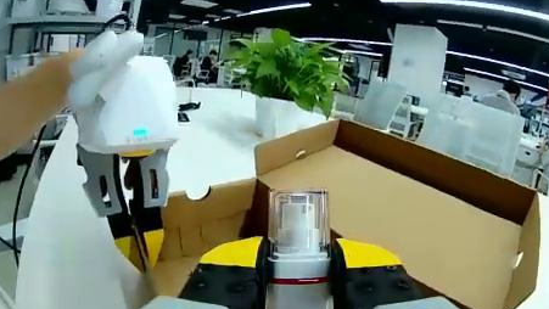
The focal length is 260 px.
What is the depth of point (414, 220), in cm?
21.9
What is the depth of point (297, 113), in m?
0.77
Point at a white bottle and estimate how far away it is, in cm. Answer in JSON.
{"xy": [298, 290], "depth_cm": 9.1}
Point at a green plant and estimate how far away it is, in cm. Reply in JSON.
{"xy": [285, 68], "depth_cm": 71.7}
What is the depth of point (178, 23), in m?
4.91
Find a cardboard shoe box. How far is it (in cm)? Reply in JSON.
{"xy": [460, 224], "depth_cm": 20.4}
